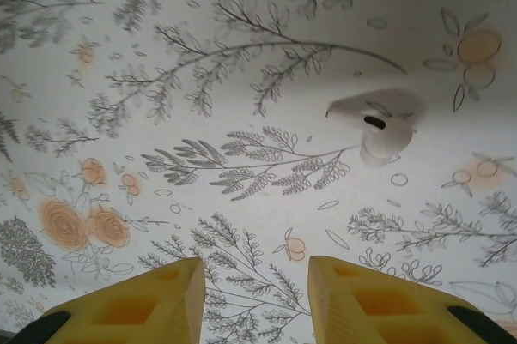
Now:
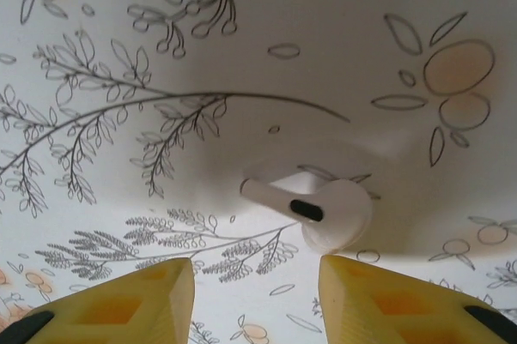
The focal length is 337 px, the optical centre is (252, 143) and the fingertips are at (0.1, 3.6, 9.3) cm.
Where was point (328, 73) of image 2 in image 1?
[400, 40]
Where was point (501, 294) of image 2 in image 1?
[488, 222]
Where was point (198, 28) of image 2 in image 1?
[328, 2]
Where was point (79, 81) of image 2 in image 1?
[237, 24]
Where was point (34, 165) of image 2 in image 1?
[176, 82]
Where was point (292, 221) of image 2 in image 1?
[351, 145]
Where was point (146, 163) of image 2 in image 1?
[261, 88]
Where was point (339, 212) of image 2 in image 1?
[387, 140]
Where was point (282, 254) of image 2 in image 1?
[337, 172]
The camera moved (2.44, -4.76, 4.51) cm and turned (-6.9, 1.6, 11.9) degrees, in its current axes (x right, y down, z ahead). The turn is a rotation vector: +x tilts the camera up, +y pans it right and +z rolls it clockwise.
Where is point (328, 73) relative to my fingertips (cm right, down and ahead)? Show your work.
In image 1: (400, 40)
Lens distortion: small
Without the rotation = (400, 40) rotated by (6.9, -1.6, -11.9) degrees = (367, -34)
Parallax in y = -34 - 73 = -107 px
Pixels from centre = -34 - 143 = -177 px
Depth = (focal length * move down - pixels from centre * move ahead) / parallax = (337 * (-4.76) - (-177) * 4.51) / (-107) = (-1604.12 - (-798.27)) / (-107) = -805.85 / (-107) = 7.5 cm
Right of the camera = (x - centre x) * depth / focal length = (328 - 252) * 7.5 / 337 = 1.7 cm
Down from the camera = (y - centre y) * depth / focal length = (73 - 143) * 7.5 / 337 = -1.6 cm
From the fingertips = (right, down, depth) - fingertips = (1.7, -1.6, 7.5) - (0.1, 3.6, 9.3) = (1.6, -5.2, -1.8) cm
If I closed now, would that point be between the fingertips? no
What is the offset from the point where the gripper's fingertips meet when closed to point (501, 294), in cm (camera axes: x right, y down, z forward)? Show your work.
In image 1: (488, 222)
Lens distortion: small
Without the rotation = (488, 222) rotated by (6.9, -1.6, -11.9) degrees = (478, 132)
Parallax in y = 132 - 294 = -162 px
Pixels from centre = 132 - 143 = -11 px
Depth = (focal length * move down - pixels from centre * move ahead) / parallax = (337 * (-4.76) - (-11) * 4.51) / (-162) = (-1604.12 - (-49.61)) / (-162) = -1554.51 / (-162) = 9.6 cm
Right of the camera: about 7.2 cm
Down from the camera: about 4.4 cm
From the fingertips = (right, down, depth) - fingertips = (7.2, 4.4, 9.6) - (0.1, 3.6, 9.3) = (7.1, 0.8, 0.3) cm
If I closed now, would that point be between the fingertips? no
